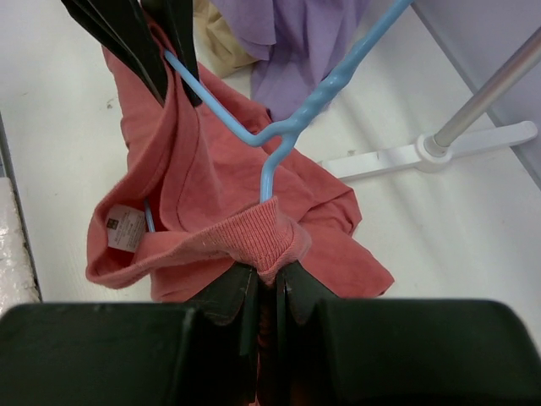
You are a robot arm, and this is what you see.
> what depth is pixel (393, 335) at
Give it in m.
In this image, the depth of pixel (393, 335) is roughly 0.032 meters.
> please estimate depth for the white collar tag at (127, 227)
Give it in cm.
The camera sees the white collar tag at (127, 227) at a depth of 18.7 centimeters.
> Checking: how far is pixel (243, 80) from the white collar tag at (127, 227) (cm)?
Measured point to point, pixel (243, 80) and the white collar tag at (127, 227) are 38.6 centimeters apart.
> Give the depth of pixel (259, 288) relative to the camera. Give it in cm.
The depth of pixel (259, 288) is 10.7 centimeters.
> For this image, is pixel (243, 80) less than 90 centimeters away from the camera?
Yes.
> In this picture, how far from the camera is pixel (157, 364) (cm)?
Pixel (157, 364) sits 3.5 centimeters from the camera.
